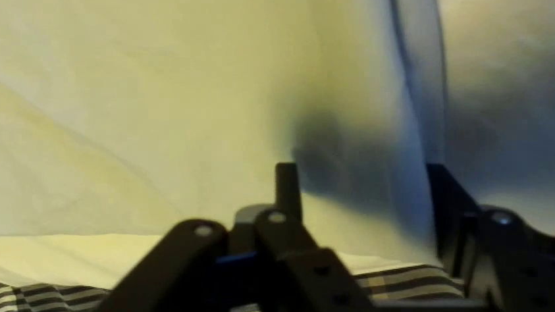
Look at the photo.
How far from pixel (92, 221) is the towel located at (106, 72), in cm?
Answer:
9.8 cm.
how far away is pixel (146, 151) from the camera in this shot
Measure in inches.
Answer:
8.7 in.
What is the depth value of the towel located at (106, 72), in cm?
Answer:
21.1 cm.
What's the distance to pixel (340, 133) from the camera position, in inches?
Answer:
6.8 in.
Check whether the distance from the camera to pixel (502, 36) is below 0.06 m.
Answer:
No.
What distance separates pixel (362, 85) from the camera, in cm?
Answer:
15.9 cm.
